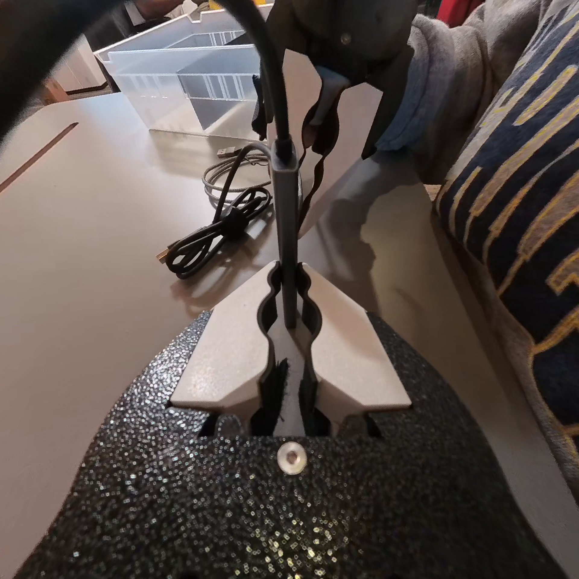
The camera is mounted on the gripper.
Of the pair the beige table at pixel (78, 250) and the slim grey hub at pixel (286, 216), the one farther out is the beige table.
Measured in 3D, the distance from the beige table at pixel (78, 250) to the point at (285, 189) is 28.8 cm.
The grey sleeve at pixel (454, 78) is at a depth of 22.6 cm.
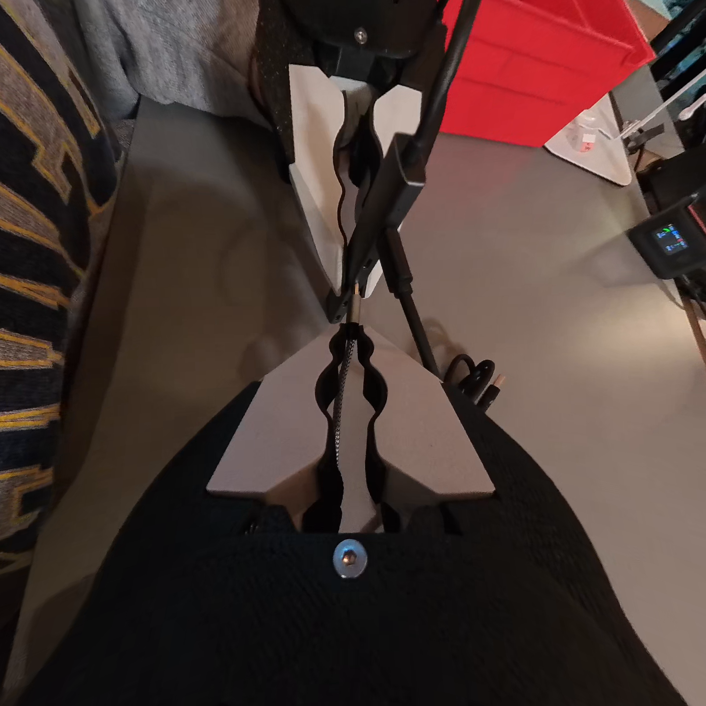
Of the pair the lit screen at pixel (668, 244) and the hub at pixel (385, 214), the one farther out is the lit screen.
Measured in 3D, the distance from the hub at pixel (385, 214) to the lit screen at pixel (668, 244) is 42.3 cm.
The red bin at pixel (535, 76) is at a depth of 25.2 cm.
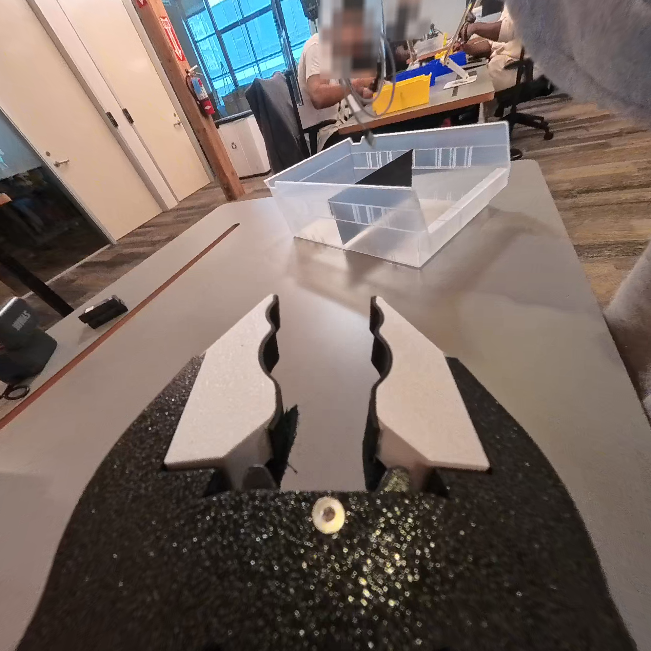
Of the pair the point at (188, 276) and the point at (310, 152), the one farther out is the point at (310, 152).
Measured in 3D, the distance from the small black block at pixel (102, 312) to the point at (577, 453) is 58.6 cm.
The grey sleeve at pixel (591, 45) is at a depth of 18.2 cm.
